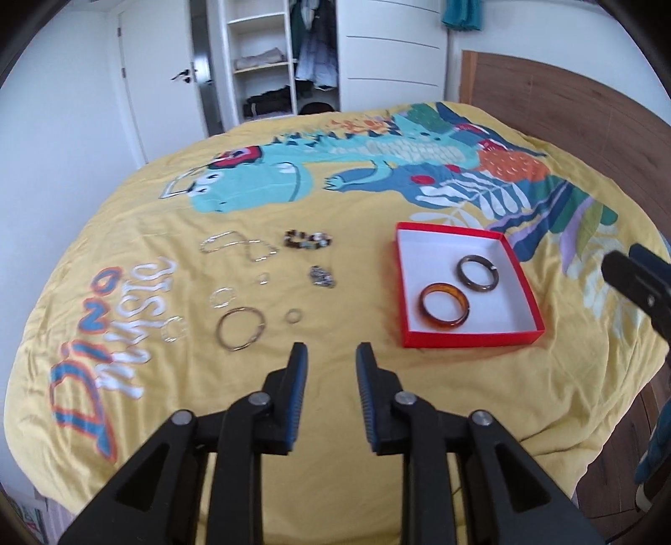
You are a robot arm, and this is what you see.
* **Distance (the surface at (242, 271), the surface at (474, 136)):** 90.7 centimetres
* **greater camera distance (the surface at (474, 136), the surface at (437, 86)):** the surface at (437, 86)
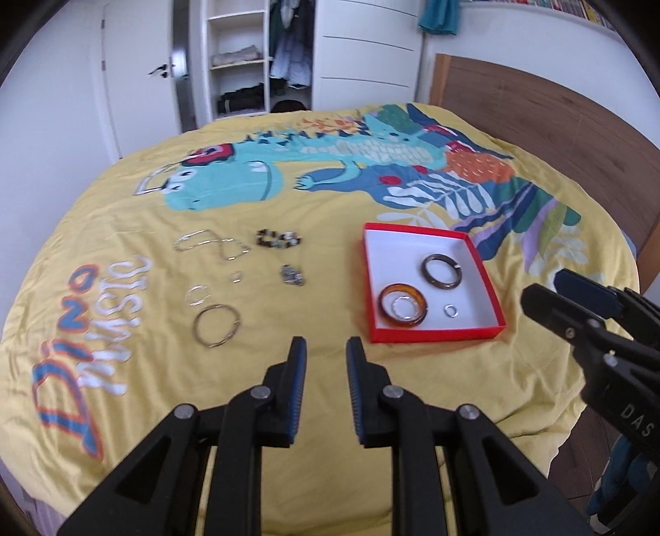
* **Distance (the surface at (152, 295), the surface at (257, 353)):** 21.6 centimetres
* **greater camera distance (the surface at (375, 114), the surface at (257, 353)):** the surface at (375, 114)
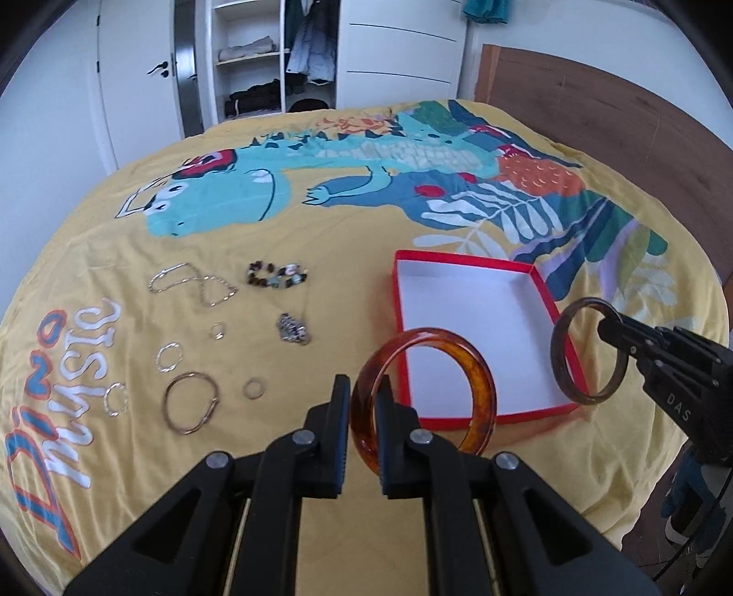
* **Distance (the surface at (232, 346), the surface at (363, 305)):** 15.6 centimetres
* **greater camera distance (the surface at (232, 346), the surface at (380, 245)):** the surface at (380, 245)
